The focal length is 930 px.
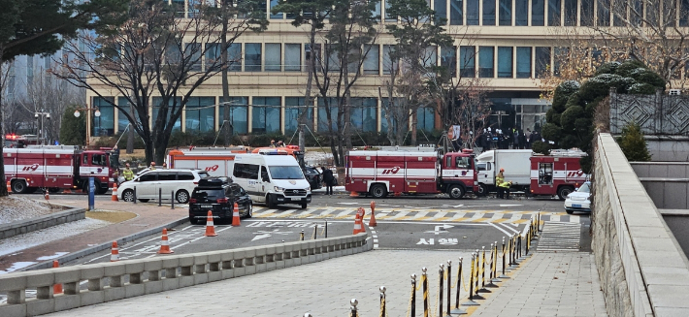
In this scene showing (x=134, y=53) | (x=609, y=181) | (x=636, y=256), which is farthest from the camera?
(x=134, y=53)

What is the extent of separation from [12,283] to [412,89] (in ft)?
176

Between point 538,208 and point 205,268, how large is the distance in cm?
2778

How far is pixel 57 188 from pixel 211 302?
39156 millimetres

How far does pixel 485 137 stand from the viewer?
71.6m

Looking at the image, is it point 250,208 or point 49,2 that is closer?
point 49,2

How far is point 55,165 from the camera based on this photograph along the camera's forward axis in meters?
49.5

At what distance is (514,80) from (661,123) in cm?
4874

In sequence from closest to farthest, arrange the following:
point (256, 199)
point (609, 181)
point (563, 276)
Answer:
point (609, 181)
point (563, 276)
point (256, 199)

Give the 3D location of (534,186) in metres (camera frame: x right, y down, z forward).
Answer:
(10.14, 1.50, 49.94)

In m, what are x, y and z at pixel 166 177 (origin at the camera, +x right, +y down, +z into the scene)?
(-8.11, 0.88, 42.53)

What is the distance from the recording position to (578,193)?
39312mm

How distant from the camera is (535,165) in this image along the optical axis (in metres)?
49.5

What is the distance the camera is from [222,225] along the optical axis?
112 ft

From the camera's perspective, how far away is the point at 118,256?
24.0 m

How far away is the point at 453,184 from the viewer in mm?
50250

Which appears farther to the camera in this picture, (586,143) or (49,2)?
(586,143)

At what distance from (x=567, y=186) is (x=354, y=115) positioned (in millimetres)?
30369

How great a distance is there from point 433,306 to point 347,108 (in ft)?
182

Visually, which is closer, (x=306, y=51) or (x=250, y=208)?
(x=250, y=208)

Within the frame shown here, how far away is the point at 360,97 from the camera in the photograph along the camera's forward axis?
76562 mm

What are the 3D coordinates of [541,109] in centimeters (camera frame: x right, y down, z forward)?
(1667, -420, 7925)

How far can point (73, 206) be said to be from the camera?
1442 inches
